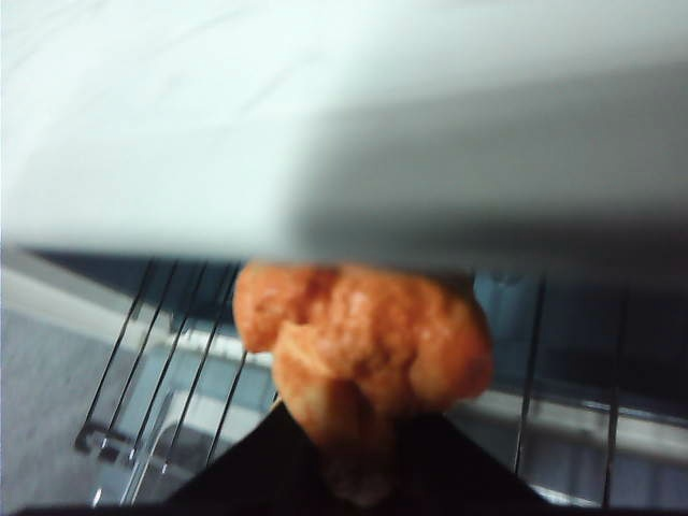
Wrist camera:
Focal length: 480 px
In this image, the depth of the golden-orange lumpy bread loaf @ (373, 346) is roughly 7.9cm.
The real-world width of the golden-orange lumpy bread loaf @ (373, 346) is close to 3.9cm.
